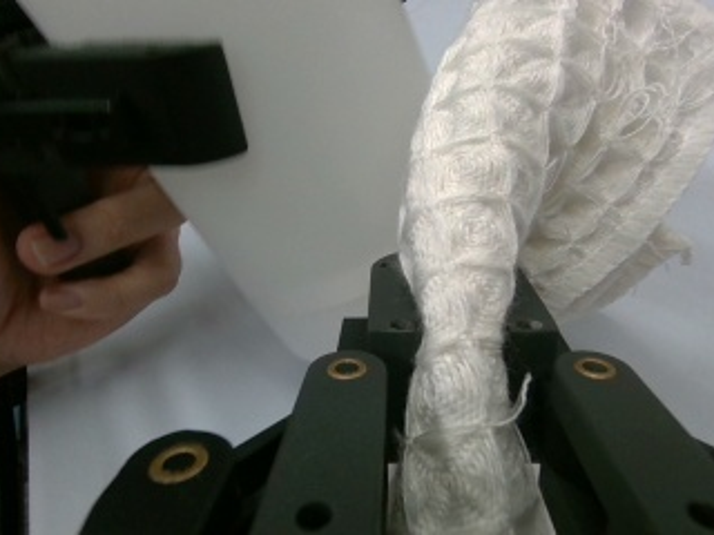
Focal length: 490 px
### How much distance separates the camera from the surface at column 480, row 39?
9 cm

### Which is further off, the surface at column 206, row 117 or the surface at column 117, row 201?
the surface at column 117, row 201

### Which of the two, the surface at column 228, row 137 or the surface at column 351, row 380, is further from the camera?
the surface at column 228, row 137

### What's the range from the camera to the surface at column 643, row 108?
9 cm

